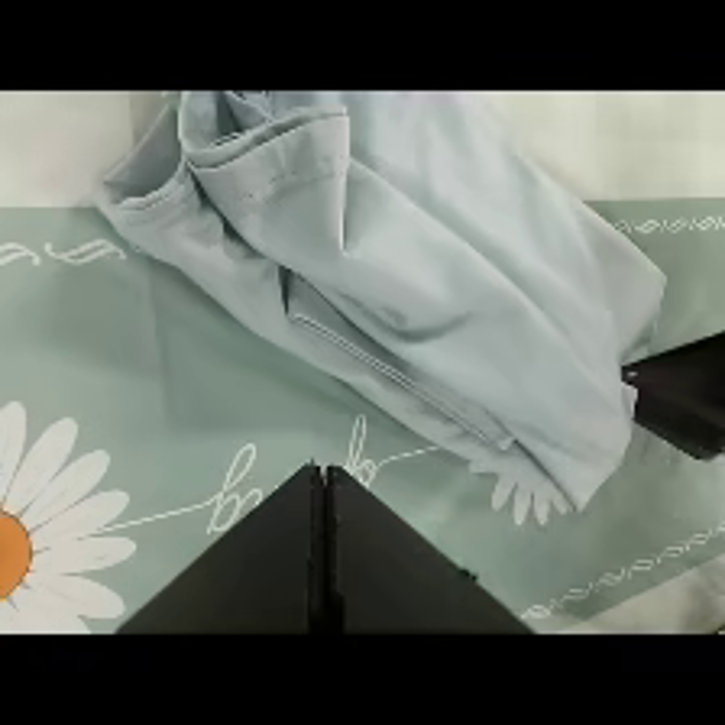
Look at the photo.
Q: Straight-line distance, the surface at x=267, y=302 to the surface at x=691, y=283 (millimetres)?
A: Approx. 348 mm
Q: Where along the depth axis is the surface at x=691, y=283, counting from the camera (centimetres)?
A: Approx. 55.9 cm
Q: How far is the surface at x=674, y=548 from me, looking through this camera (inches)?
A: Approx. 21.7 in
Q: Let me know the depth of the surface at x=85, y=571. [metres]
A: Approx. 0.317 m
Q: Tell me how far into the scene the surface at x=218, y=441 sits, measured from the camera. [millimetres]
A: Approx. 351 mm
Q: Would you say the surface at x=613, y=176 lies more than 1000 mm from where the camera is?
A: No
